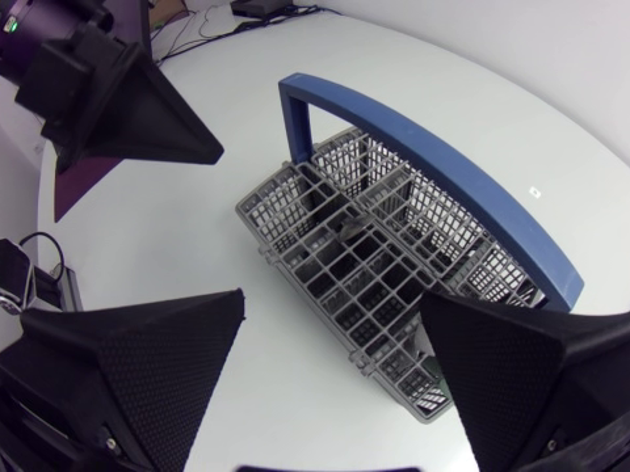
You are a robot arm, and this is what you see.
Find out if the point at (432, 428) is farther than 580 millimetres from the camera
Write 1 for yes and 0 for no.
0

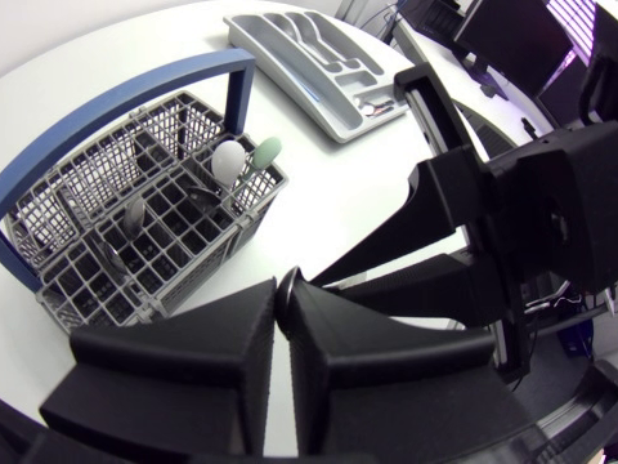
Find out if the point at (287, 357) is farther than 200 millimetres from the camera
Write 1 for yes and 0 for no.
1

